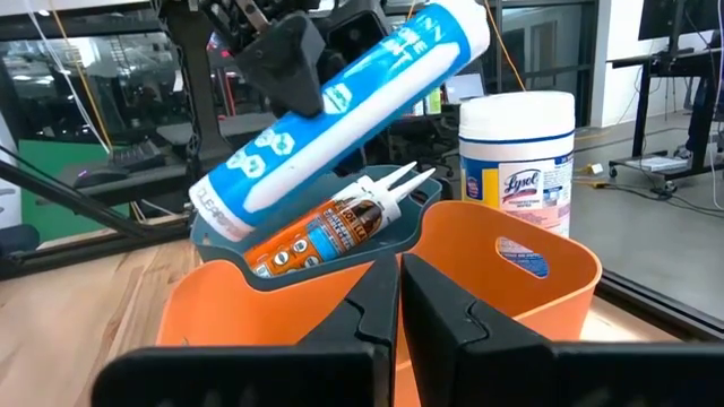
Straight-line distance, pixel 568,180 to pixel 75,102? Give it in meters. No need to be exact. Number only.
4.4
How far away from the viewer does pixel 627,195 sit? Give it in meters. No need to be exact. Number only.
3.2
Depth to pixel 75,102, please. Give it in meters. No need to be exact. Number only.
3.5
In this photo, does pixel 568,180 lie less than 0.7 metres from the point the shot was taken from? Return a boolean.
true
